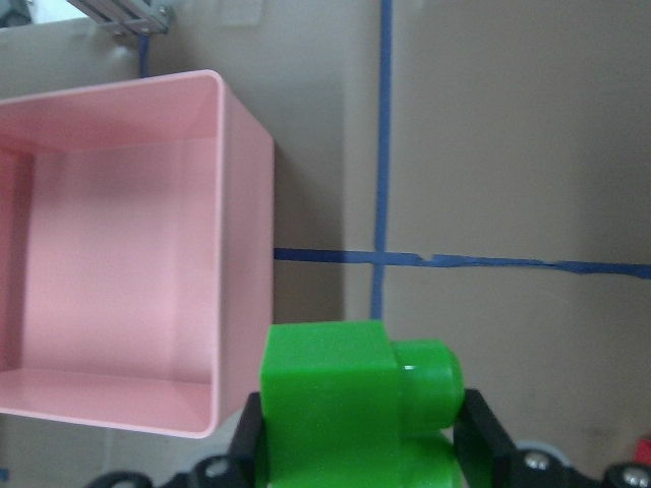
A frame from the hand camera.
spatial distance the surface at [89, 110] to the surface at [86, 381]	23.7 cm
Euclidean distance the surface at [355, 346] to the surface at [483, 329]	23.9 cm
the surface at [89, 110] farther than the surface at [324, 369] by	25.7 cm
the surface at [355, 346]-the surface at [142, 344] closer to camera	the surface at [355, 346]
